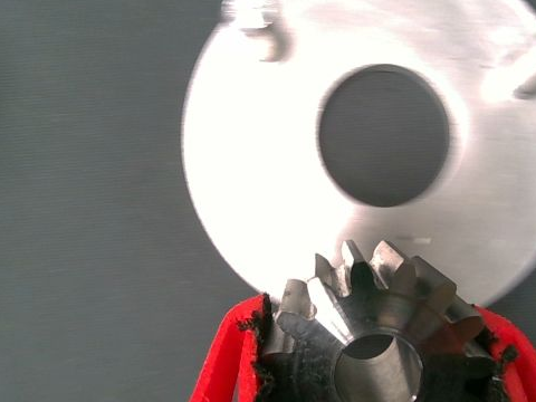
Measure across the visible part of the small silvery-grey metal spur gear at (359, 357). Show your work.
Physical size ≈ 4.0 cm
Endpoints: (264, 357), (490, 357)
Apparent size = 490 − 264 = 226 px
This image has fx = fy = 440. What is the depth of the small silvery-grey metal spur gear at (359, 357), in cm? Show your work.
Distance from the camera = focal length × physical size ÷ apparent size = 440 × 4.0 ÷ 226 = 7.8 cm
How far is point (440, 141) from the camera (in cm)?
15.3
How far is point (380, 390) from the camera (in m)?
0.076
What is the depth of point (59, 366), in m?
0.153
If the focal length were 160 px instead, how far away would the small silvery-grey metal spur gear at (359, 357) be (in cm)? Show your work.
Distance from the camera = focal length × physical size ÷ apparent size = 160 × 4.0 ÷ 226 = 2.8 cm
